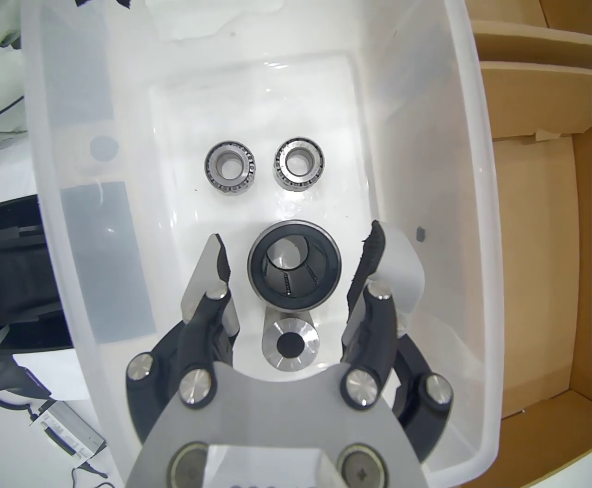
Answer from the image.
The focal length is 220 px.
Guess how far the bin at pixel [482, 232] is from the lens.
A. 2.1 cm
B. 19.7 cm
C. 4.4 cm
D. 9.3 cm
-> D
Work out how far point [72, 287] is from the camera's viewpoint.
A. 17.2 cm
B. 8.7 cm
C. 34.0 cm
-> B
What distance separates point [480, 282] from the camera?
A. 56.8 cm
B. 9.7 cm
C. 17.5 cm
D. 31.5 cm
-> B
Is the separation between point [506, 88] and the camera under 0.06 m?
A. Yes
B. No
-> B
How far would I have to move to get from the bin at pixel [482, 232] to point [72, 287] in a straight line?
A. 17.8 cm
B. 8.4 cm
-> A
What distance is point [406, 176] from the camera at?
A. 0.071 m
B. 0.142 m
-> B
